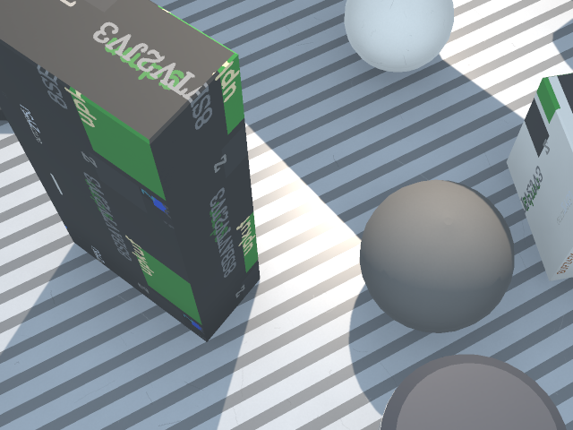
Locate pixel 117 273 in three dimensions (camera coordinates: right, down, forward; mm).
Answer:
(-80, 28, 394)

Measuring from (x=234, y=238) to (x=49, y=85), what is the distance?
0.358ft

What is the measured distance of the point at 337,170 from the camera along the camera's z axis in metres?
0.424

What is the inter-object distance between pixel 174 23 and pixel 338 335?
18.3 cm

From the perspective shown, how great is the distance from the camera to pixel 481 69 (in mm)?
452

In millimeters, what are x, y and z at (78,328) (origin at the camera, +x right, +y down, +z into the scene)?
(-97, 53, 386)

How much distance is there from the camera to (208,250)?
1.038 ft

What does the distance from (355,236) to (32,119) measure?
0.573ft

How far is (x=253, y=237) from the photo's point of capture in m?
0.353

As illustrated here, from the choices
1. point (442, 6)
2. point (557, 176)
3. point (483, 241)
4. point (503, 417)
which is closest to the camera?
point (503, 417)

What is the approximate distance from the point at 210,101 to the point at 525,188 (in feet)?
0.684

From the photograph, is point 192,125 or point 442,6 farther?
point 442,6

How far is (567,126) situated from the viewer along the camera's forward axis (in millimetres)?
349

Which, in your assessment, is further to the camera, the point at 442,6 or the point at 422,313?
the point at 442,6

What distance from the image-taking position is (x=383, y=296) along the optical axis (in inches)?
13.73

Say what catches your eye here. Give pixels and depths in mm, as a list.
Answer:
- ball (437,256): 331 mm

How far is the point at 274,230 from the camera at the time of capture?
16.07 inches

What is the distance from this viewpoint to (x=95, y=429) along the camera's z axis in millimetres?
364
